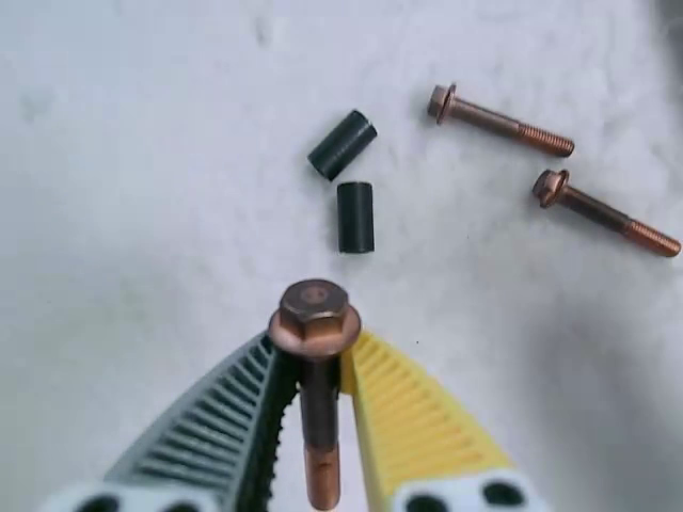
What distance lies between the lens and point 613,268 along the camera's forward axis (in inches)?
10.23

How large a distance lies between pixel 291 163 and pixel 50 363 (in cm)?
18.7

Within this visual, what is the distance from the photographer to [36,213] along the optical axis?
0.981 ft

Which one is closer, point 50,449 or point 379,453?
point 379,453

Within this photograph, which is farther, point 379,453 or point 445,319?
point 445,319

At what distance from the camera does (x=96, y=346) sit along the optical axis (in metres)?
0.288

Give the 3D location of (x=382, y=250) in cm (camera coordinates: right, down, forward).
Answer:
(2.3, -0.5, 27.6)

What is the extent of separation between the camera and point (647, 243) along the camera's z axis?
0.253 m

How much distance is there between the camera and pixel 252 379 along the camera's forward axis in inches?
4.19

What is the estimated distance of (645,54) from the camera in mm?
267

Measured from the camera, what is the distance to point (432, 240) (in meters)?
0.273

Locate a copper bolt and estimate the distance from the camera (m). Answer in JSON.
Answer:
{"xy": [317, 319], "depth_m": 0.112}

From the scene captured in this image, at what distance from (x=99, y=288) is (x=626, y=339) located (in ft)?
0.986

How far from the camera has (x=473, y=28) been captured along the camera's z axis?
11.12 inches

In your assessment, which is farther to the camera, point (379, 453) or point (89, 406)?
point (89, 406)

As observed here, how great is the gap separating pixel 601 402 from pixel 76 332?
30.1 centimetres

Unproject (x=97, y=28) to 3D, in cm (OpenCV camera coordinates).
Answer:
(-15.8, -14.8, 31.0)

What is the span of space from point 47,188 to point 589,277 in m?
0.323
